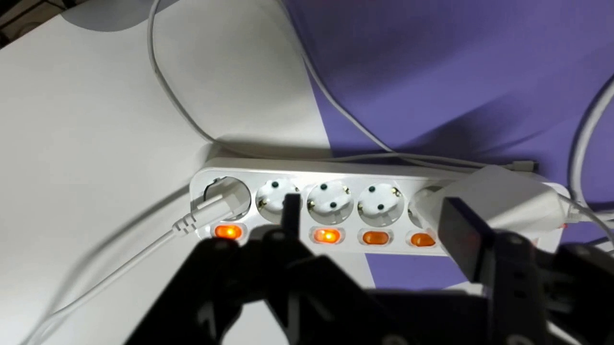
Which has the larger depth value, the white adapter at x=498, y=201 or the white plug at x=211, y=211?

The white plug.

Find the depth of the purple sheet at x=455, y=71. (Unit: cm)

Roughly 30.0 cm.

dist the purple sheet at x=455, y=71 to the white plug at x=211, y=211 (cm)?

Roughly 23.2 cm.

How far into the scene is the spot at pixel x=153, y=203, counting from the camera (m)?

Roughly 0.330 m.

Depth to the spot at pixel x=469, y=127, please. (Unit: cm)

Roughly 31.4 cm.

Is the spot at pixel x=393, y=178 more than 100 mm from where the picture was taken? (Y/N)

Y.

